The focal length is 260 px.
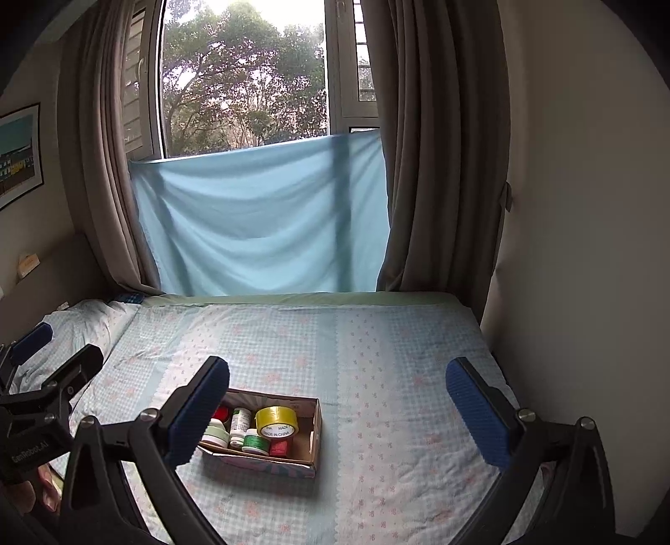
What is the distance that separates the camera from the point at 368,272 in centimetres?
122.2

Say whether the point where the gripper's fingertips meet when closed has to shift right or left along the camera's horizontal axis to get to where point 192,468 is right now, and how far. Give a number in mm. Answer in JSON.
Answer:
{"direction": "left", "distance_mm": 354}

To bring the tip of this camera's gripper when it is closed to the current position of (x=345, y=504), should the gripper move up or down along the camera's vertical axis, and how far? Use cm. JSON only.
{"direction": "down", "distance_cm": 42.2}

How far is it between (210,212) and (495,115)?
124.9 centimetres

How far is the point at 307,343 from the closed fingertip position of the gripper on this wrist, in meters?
0.70

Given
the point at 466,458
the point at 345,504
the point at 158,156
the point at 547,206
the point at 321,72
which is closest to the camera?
the point at 345,504

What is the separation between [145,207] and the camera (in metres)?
1.01

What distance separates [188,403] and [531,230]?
0.95 meters

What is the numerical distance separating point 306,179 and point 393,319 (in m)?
0.65

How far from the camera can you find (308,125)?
3.000 ft

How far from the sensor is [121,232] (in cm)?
84.3

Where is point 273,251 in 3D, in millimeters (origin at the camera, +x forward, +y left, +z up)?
(1160, 288, 156)

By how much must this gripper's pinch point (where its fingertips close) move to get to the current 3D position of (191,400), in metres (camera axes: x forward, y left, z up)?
(-0.049, 0.056, -0.007)

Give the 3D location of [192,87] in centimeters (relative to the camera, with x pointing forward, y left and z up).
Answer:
(77.9, 65.6, 90.7)

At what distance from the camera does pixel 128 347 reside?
30.34 inches

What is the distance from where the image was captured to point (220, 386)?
10.3 centimetres

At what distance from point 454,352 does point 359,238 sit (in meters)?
0.64

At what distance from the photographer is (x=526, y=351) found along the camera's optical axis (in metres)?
0.69

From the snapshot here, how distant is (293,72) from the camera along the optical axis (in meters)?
0.79

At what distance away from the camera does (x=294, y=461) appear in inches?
16.49

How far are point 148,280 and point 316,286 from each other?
3.005ft

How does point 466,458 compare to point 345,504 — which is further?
point 466,458

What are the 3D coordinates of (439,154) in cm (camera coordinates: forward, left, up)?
(72.8, -34.6, 43.3)

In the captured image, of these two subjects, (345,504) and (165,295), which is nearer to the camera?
(345,504)

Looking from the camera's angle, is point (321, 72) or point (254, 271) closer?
point (321, 72)

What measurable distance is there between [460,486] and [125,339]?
1.26m

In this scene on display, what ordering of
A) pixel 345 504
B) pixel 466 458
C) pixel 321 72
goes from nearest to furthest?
pixel 345 504 → pixel 466 458 → pixel 321 72
